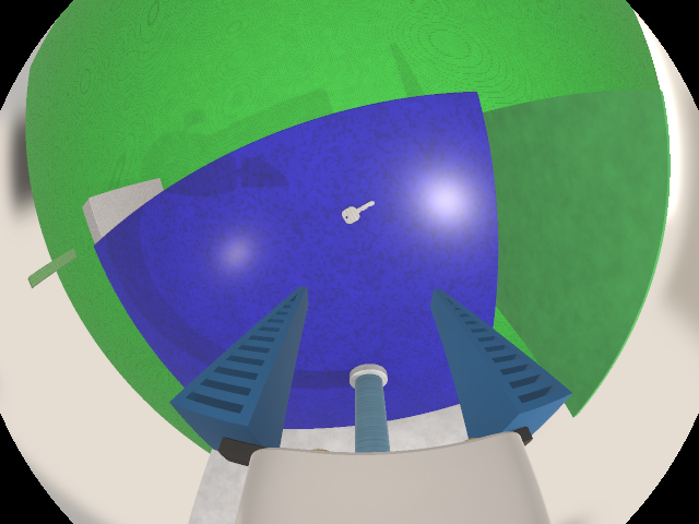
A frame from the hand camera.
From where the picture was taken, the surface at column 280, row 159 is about 327 mm away.
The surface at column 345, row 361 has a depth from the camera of 499 mm.
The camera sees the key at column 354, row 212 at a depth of 358 mm.
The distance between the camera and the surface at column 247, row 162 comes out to 326 mm.
